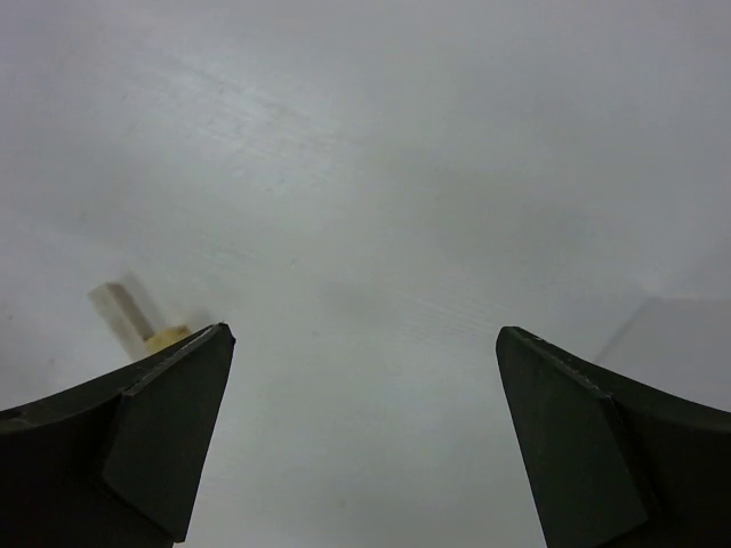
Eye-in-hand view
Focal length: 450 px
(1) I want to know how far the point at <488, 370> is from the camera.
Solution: Around 10.9 inches
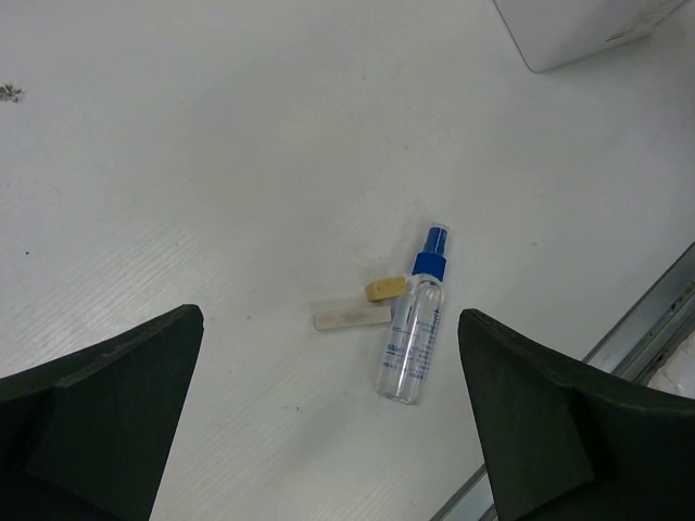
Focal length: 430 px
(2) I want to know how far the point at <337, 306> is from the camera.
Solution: Around 12.4 inches
